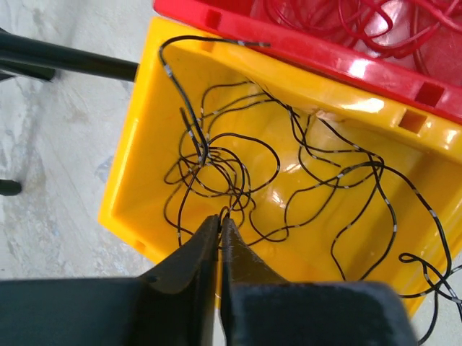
Q1. Lateral shift needed to align the end effector with the yellow bin @ column 126, row 173 in centimetres? Round it. Tell me briefly.
A1. Probably 5cm to the left.

Q2. so is the red bin @ column 317, row 58 left of the tool tip or what
Write 1 for yes and 0 for no.
A2. 0

Q3. How far does the arm still need to advance before the fingertips are even with the red bin @ column 317, row 58 in centimetres? Round it. Tell me briefly.
A3. Around 2cm forward.

